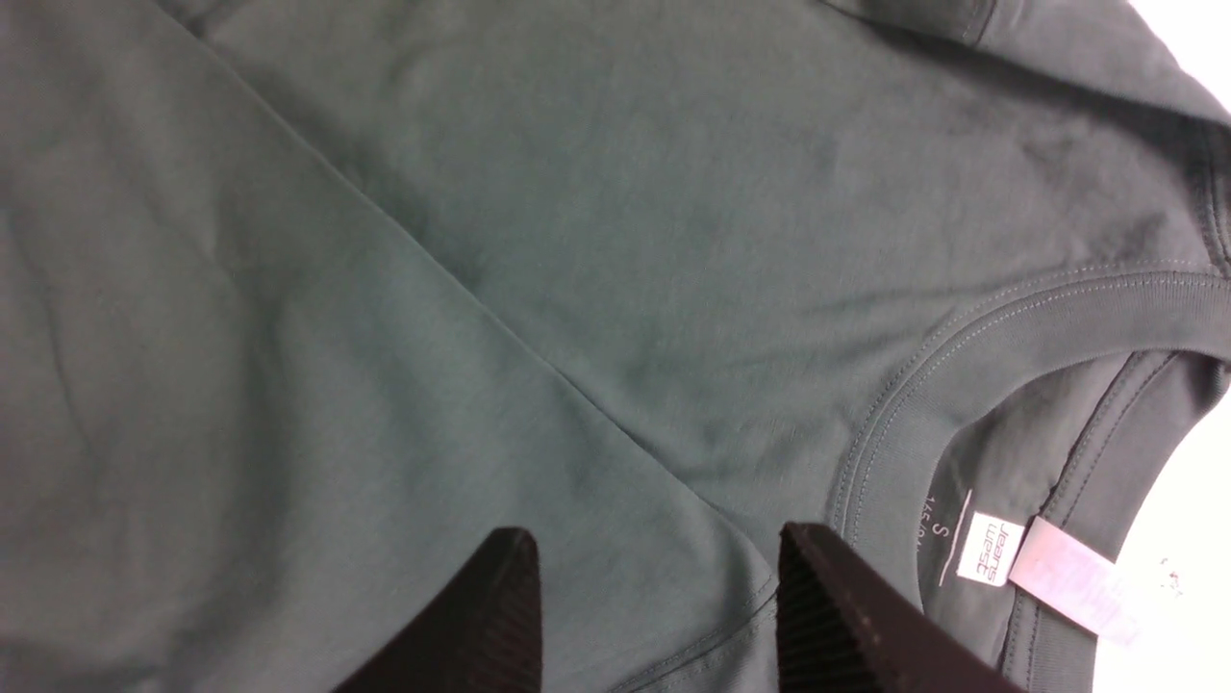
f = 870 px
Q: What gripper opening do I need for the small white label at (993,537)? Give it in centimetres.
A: 1.5 centimeters
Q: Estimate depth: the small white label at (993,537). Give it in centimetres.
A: 25.4 centimeters
